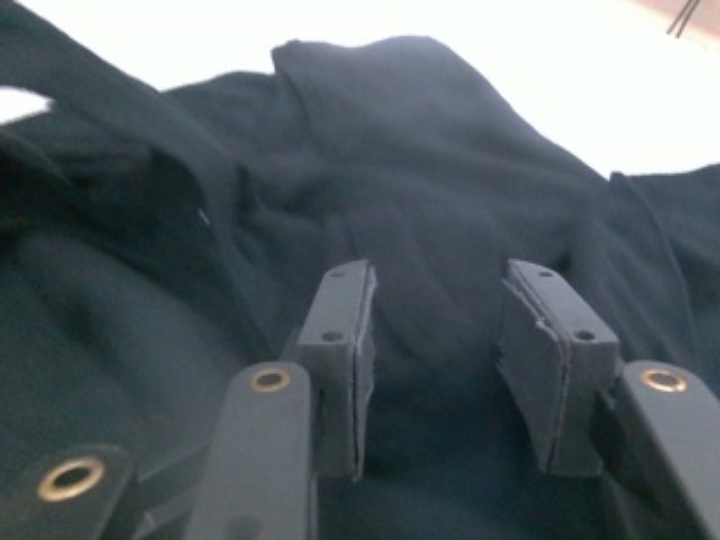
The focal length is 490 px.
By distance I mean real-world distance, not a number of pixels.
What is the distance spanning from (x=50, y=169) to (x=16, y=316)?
0.053m

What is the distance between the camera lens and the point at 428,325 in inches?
6.09

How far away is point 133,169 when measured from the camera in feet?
0.555

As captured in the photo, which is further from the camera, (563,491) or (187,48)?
(187,48)

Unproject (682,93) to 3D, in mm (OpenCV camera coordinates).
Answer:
(209, -115, 300)

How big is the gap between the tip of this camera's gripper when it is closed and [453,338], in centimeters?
3.9

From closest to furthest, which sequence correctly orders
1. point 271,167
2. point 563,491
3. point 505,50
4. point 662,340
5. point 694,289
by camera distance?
point 563,491 < point 662,340 < point 694,289 < point 271,167 < point 505,50

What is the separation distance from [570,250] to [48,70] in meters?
0.181

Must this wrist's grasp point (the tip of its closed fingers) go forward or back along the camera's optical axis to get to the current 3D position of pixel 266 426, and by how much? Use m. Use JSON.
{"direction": "back", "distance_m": 0.053}

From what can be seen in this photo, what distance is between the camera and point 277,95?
250 mm

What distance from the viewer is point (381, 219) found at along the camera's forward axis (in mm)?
191

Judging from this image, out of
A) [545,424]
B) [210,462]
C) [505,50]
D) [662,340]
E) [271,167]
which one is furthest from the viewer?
[505,50]

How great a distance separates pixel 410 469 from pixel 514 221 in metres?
0.119

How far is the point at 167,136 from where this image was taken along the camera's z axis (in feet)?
0.533

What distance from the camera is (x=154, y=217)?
0.540 feet

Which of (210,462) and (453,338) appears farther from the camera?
(453,338)

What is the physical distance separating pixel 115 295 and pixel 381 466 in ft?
0.293

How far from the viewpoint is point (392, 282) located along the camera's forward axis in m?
0.169

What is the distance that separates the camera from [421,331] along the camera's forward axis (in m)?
0.151

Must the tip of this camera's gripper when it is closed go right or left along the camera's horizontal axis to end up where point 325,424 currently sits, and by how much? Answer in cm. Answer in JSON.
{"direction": "left", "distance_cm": 2.2}

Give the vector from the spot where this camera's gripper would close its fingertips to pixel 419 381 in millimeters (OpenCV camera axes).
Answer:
(-1, 21, 18)

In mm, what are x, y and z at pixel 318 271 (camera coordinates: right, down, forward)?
(-14, 0, 173)

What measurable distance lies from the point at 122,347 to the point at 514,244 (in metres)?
0.138

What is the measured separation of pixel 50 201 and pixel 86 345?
62 mm

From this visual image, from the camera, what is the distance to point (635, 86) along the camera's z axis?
11.85 inches

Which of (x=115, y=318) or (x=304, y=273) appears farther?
(x=304, y=273)

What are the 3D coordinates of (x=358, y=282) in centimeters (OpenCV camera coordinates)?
(0.0, 0.2, 9.7)
